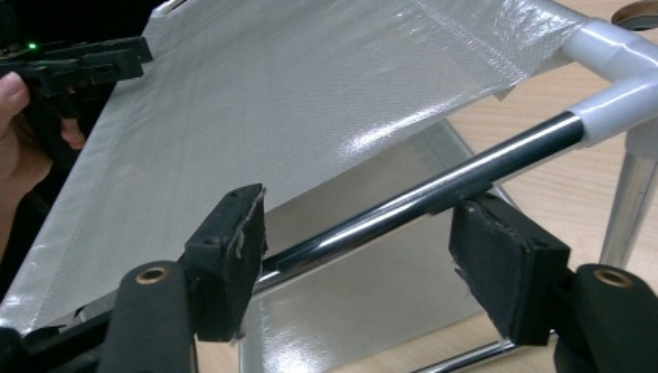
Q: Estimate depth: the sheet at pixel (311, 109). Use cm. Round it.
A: 17 centimetres
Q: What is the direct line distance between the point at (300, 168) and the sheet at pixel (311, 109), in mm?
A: 45 millimetres
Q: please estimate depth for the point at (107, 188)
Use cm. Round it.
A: 22 centimetres
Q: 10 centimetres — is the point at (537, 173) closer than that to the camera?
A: no
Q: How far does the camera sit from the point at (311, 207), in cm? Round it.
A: 38 centimetres
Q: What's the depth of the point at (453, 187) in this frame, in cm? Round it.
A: 8 centimetres
